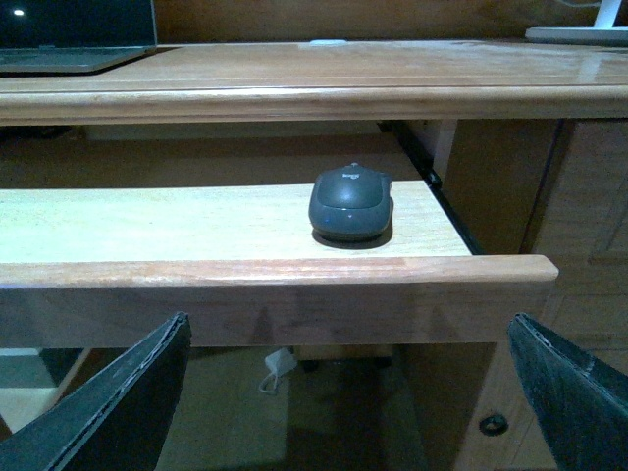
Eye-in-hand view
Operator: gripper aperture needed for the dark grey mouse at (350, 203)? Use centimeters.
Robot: roughly 5.7 centimeters
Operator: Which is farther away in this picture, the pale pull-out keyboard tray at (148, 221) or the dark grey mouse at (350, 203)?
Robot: The pale pull-out keyboard tray is more distant.
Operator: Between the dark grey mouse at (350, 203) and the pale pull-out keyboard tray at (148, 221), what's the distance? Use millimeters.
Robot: I get 159 millimeters.
